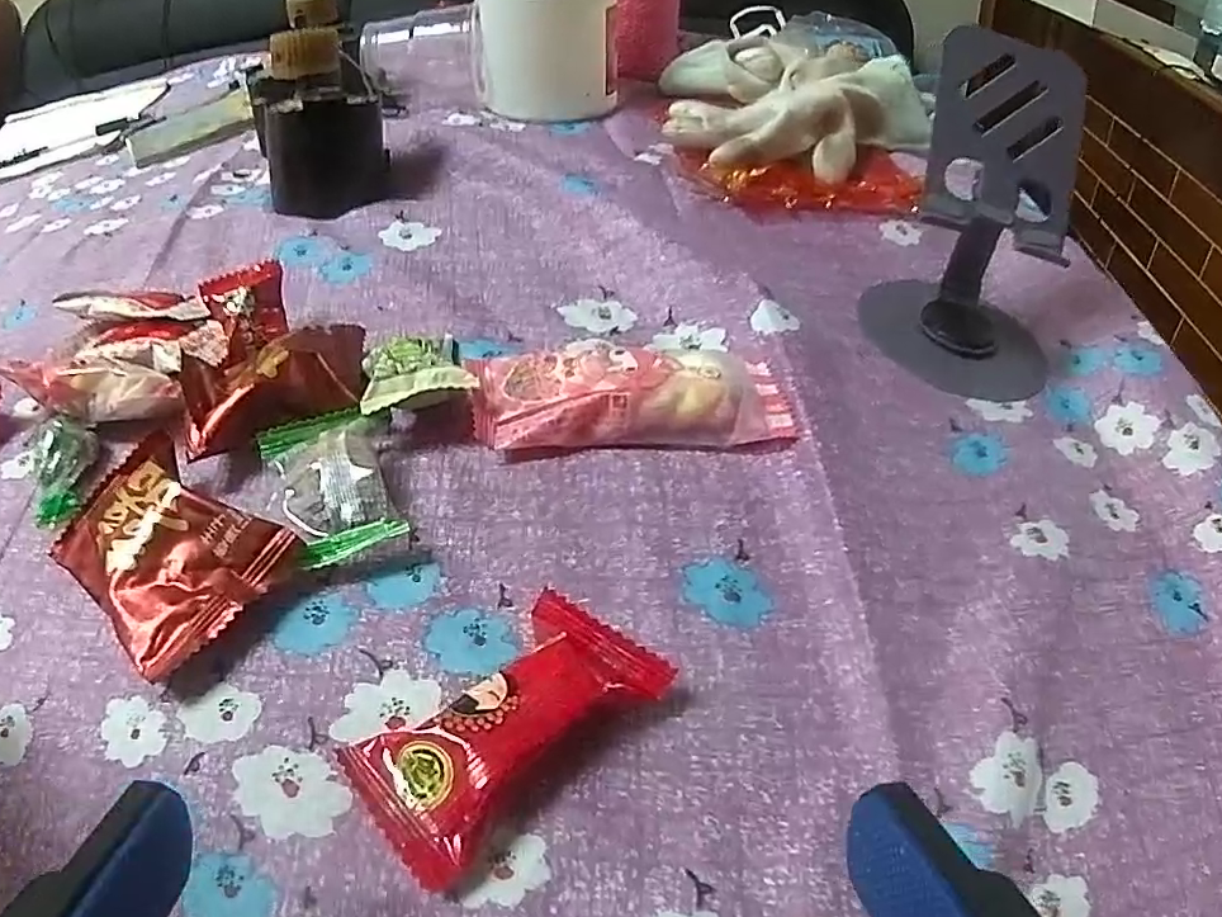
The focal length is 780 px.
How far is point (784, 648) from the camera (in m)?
0.182
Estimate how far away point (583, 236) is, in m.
0.303
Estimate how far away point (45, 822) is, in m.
0.154
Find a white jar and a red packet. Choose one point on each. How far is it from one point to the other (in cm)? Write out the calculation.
White jar: pixel (543, 28), depth ≈ 37.6 cm
Red packet: pixel (431, 783), depth ≈ 15.0 cm
Difference in the image plane ≈ 35.2 cm
Depth difference = 37.6 - 15.0 = 22.6 cm
Total distance = sqrt(difference in the image plane^2 + depth difference^2) = sqrt(35.2^2 + 22.6^2) = 41.8 cm
